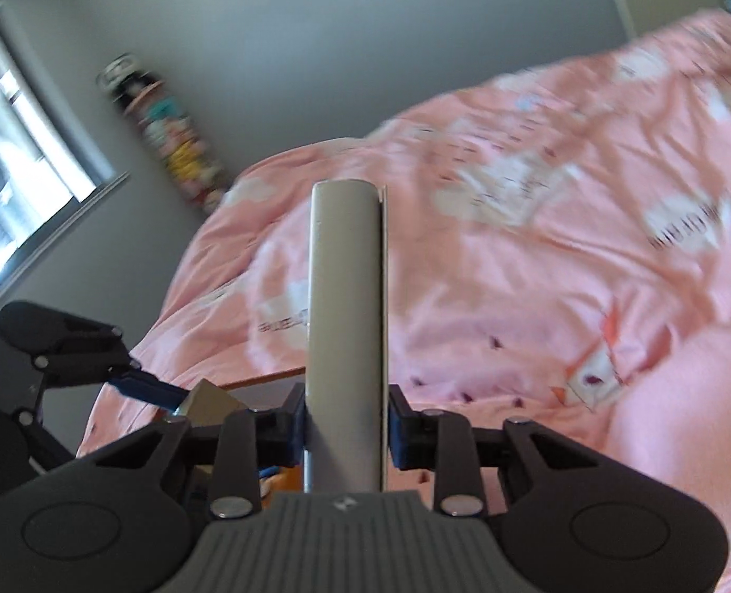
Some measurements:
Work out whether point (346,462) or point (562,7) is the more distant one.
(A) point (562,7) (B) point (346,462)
(A)
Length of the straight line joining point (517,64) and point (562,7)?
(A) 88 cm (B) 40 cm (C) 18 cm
(B)
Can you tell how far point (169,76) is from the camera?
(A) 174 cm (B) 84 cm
(A)
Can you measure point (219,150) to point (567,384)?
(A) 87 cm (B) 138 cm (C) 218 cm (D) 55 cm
(C)
